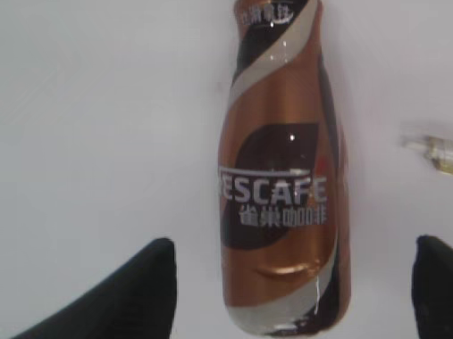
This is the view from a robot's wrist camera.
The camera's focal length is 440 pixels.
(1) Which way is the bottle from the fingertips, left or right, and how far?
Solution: 0.4 centimetres left.
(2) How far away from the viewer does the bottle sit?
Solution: 17.2 centimetres.
